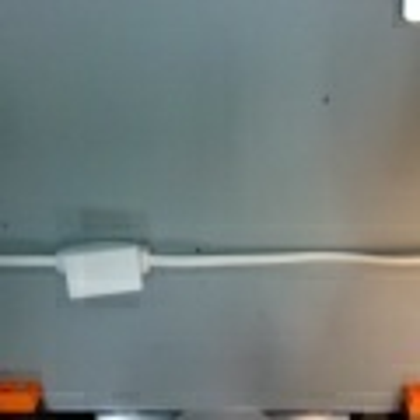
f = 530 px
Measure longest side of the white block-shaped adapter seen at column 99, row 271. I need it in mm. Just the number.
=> 56
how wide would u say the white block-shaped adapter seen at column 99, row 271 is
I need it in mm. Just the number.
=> 33
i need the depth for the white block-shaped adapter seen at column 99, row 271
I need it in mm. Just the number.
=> 325
